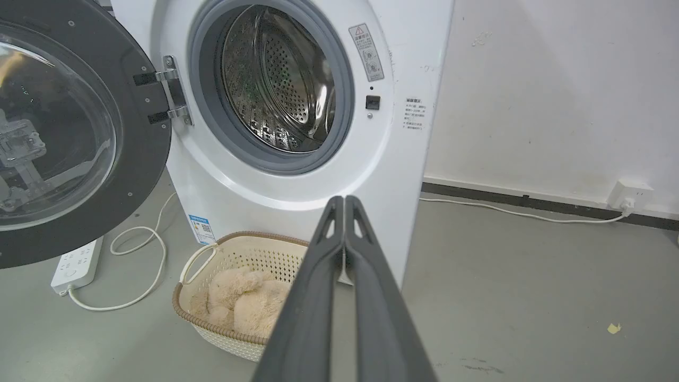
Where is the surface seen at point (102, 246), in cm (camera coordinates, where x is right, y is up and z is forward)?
(-75.8, -19.0, 81.2)

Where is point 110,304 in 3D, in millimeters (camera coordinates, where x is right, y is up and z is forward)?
(-578, -296, 635)

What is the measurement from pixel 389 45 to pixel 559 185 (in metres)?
0.874

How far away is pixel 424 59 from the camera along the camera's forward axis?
34.4cm

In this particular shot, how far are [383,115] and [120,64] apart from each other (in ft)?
1.482

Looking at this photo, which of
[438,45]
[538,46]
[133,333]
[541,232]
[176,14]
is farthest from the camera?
[541,232]

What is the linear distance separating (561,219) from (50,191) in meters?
1.324

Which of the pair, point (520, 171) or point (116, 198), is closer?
point (116, 198)

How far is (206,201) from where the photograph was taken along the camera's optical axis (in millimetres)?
658

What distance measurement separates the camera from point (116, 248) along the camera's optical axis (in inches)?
31.72

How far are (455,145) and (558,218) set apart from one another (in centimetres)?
43.6

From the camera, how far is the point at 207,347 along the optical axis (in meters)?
0.548

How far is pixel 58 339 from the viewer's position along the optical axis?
556mm

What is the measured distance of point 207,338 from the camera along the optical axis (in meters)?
0.508

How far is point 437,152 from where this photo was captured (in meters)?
0.927

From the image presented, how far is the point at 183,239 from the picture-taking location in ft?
2.732

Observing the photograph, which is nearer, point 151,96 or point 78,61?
point 78,61

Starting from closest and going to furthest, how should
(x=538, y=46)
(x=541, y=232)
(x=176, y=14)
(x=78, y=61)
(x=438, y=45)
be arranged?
1. (x=438, y=45)
2. (x=78, y=61)
3. (x=176, y=14)
4. (x=538, y=46)
5. (x=541, y=232)

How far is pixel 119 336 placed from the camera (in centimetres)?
56.8

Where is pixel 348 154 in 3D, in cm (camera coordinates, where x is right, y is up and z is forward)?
(2.0, 6.2, 47.8)

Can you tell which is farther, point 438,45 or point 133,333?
point 133,333

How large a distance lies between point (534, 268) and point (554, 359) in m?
0.262

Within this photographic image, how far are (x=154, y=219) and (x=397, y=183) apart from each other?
909 millimetres
